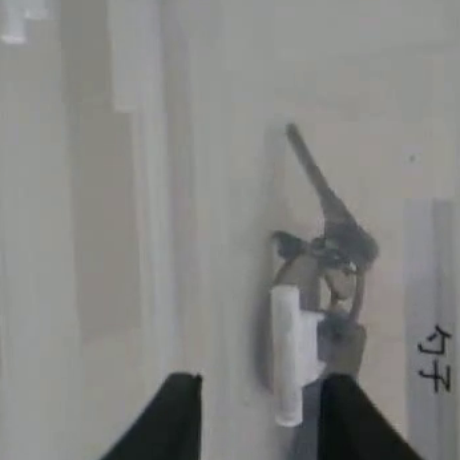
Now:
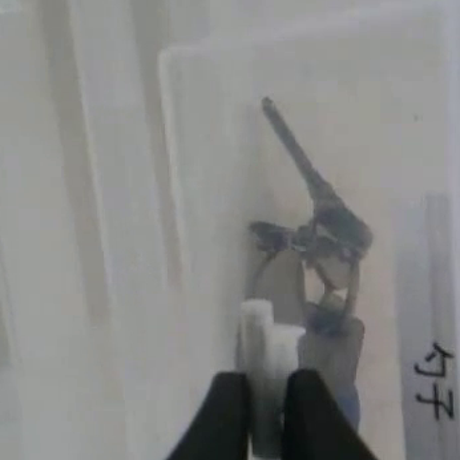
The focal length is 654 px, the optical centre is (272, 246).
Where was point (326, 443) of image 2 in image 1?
on the gripper
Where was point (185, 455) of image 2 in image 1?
on the gripper
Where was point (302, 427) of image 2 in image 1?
on the gripper
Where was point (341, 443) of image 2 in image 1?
on the gripper
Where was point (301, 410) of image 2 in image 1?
on the gripper
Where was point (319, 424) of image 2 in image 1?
on the gripper
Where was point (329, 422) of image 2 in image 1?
on the gripper
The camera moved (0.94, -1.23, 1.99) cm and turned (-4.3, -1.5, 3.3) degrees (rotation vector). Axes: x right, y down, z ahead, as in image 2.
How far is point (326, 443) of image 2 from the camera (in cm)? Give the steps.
In image 1: it moves with the camera, so can't triangulate
Estimated depth: about 9.1 cm
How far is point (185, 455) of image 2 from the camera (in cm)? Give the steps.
In image 1: it moves with the camera, so can't triangulate
Estimated depth: about 8.7 cm
